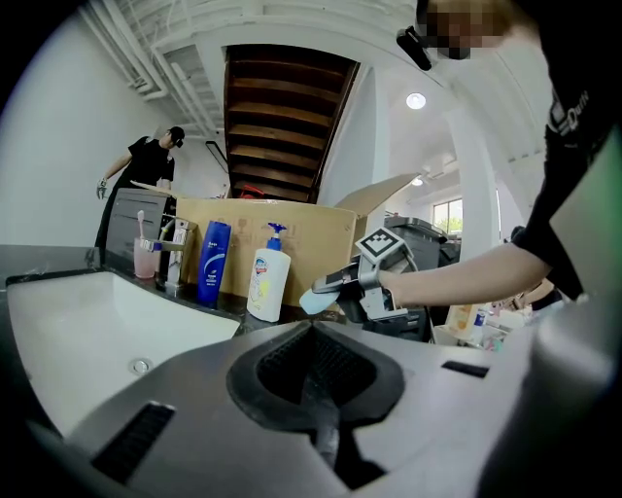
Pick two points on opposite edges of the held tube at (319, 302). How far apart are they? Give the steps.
Actual span ≈ 6.9 cm
Edges: (299, 300), (332, 304)
Span in the image = sqrt((332 - 299)^2 + (304 - 300)^2) = 33 px
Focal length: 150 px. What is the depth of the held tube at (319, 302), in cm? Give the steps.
Distance from the camera = focal length * actual span / span in the image = 150 * 6.9 / 33 = 31.4 cm
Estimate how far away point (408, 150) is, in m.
2.266
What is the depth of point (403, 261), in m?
0.247
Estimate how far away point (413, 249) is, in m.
0.797
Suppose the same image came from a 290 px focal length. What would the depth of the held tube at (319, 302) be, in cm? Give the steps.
Distance from the camera = focal length * actual span / span in the image = 290 * 6.9 / 33 = 60.6 cm
